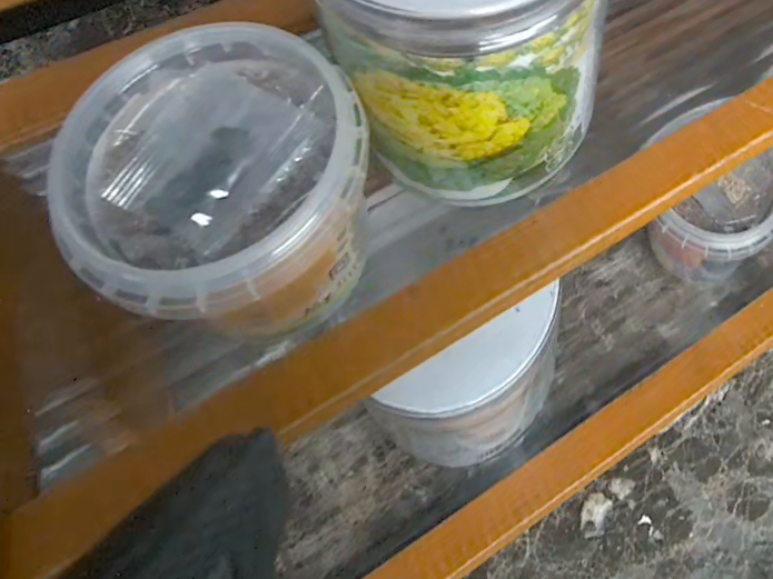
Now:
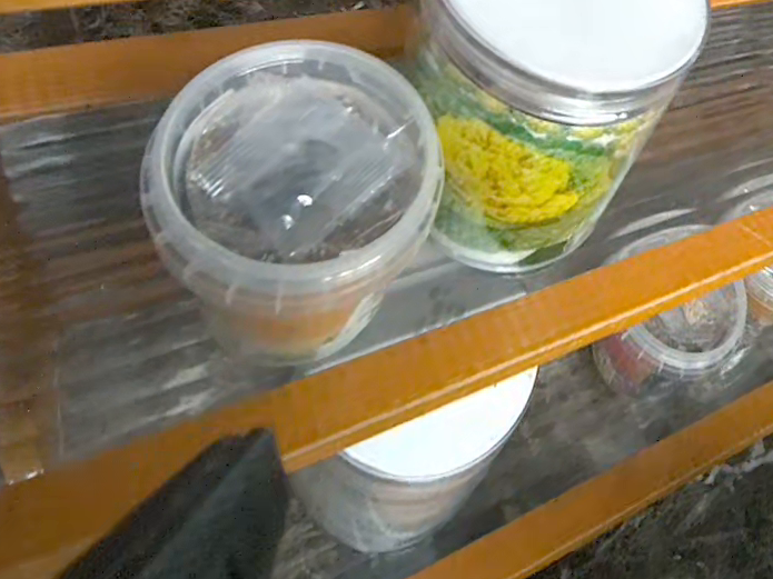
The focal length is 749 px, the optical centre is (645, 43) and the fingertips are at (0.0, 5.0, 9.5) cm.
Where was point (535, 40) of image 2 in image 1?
out of view
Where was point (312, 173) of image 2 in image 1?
[224, 163]
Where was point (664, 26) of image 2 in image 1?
out of view
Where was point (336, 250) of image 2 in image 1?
[254, 237]
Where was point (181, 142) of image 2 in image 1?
[91, 161]
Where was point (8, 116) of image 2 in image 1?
out of view
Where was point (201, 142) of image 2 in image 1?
[114, 155]
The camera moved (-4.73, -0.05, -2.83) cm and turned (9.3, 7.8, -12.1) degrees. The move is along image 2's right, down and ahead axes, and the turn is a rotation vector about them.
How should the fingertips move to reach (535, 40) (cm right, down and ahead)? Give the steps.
Match in image 1: out of view, so can't triangulate
Estimated depth ≈ 19.1 cm
Right of the camera = (x − centre x) × depth / focal length = (535 − 645) × 19.1 / 749 = -2.8 cm
Down from the camera = (y − centre y) × depth / focal length = (40 − 43) × 19.1 / 749 = -0.1 cm
From the fingertips = (right, down, depth) − fingertips = (-2.8, -0.1, 19.1) − (0.0, 5.0, 9.5) = (-2.8, -5.1, 9.6) cm
Between the fingers? no
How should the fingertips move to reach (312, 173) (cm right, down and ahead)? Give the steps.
Match in image 1: (224, 163)
Lens distortion: small
Corrected for the turn = (224, 163) rotated by (-9.3, -7.8, 12.1) degrees = (29, 193)
Disparity in x = 29 − 312 = -283 px
Pixels from centre = 29 − 645 = -616 px
Depth = (focal length × move right − pixels from centre × move ahead) / disparity = (749 × (-4.73) − (-616) × (-2.83)) / (-283) = (-3542.77 − 1743.28) / (-283) = -5286.05 / (-283) = 18.7 cm
Right of the camera = (x − centre x) × depth / focal length = (312 − 645) × 18.7 / 749 = -8.3 cm
Down from the camera = (y − centre y) × depth / focal length = (173 − 43) × 18.7 / 749 = 3.2 cm
From the fingertips = (right, down, depth) − fingertips = (-8.3, 3.2, 18.7) − (0.0, 5.0, 9.5) = (-8.3, -1.8, 9.2) cm
Between the fingers? no
